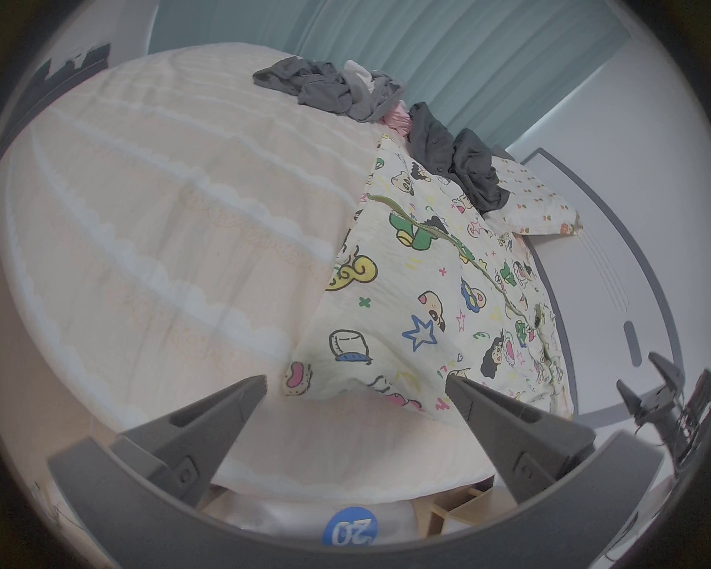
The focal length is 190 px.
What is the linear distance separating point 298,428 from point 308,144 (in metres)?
0.279

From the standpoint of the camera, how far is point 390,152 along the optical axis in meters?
0.273

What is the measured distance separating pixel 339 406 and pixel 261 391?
0.046 m

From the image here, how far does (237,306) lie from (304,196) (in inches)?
4.36

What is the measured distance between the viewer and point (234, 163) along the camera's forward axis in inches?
5.36

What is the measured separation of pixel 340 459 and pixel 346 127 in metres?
0.440

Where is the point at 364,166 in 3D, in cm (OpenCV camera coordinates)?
(1.3, -16.2, 23.8)

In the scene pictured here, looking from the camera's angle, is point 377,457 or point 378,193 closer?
point 377,457

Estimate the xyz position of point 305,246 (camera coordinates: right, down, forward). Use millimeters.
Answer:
(-36, -28, 137)

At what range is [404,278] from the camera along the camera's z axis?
0.150m

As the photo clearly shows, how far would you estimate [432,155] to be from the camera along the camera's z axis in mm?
338

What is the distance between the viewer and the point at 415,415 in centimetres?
12.2

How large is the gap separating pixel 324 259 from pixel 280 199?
0.065m

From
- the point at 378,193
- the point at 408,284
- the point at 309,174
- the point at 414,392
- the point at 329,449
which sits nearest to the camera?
the point at 329,449

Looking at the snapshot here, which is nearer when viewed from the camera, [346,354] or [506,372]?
[346,354]

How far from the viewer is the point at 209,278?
0.096 m

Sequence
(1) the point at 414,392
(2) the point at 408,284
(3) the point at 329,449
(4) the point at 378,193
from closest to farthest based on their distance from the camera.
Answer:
(3) the point at 329,449
(1) the point at 414,392
(2) the point at 408,284
(4) the point at 378,193

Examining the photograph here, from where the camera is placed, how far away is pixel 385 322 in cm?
12.8

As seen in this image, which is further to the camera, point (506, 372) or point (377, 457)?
point (506, 372)

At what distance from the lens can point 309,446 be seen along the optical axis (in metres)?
0.086

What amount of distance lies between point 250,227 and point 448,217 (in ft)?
0.945

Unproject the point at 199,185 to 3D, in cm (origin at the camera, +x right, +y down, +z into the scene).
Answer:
(-12.0, -7.6, 11.1)

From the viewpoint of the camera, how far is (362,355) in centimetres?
12.1
